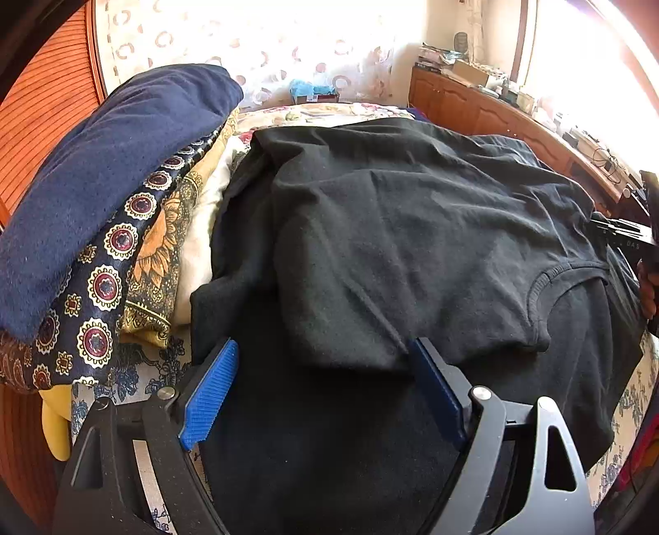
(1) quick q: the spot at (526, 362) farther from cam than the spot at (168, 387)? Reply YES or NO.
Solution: YES.
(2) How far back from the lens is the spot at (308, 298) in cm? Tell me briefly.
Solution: The camera depth at the spot at (308, 298) is 10.9 centimetres.
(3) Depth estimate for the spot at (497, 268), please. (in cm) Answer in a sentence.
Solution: The distance between the camera and the spot at (497, 268) comes out to 13.4 centimetres.
